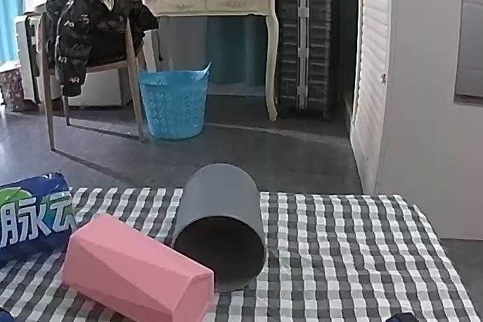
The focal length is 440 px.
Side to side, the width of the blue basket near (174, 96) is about 302 mm.
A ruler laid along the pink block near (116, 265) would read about 109 mm.
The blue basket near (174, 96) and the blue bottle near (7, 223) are 1754 mm apart.
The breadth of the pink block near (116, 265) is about 56 mm.
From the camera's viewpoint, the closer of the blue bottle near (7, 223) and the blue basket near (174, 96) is the blue bottle.
